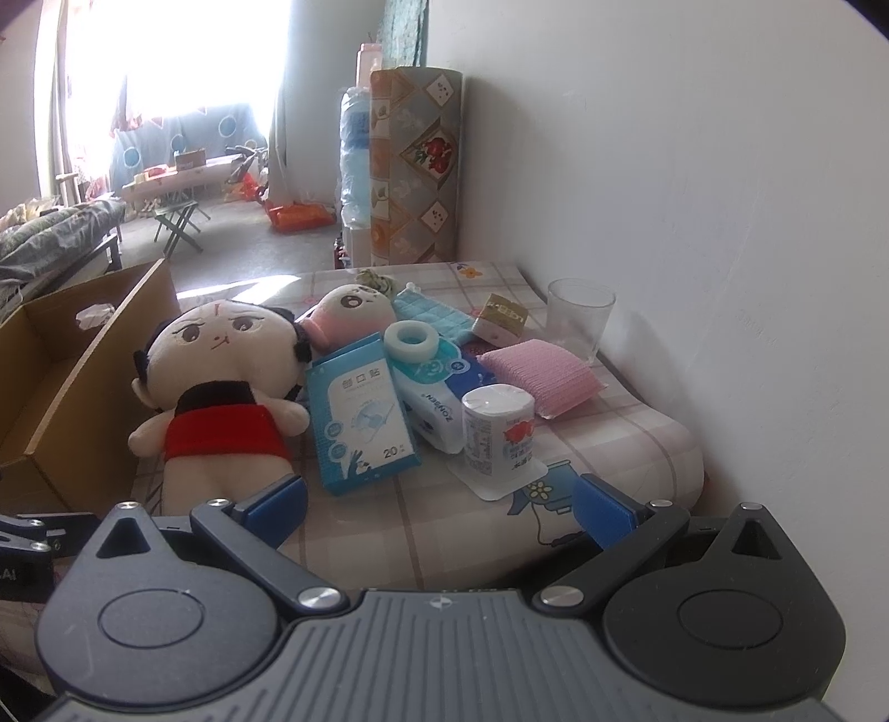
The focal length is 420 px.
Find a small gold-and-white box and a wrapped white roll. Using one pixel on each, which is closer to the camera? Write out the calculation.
Small gold-and-white box: pixel (500, 322), depth ~ 45.1 cm
Wrapped white roll: pixel (497, 434), depth ~ 26.6 cm
Compare the depths: 26.6 < 45.1
Closer to the camera: wrapped white roll
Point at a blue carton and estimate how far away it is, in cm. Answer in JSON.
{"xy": [361, 411], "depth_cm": 29.4}
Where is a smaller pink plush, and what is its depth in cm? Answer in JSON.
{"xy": [349, 316], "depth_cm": 36.8}
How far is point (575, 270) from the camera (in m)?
0.511
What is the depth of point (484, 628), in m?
0.047
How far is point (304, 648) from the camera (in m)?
0.042
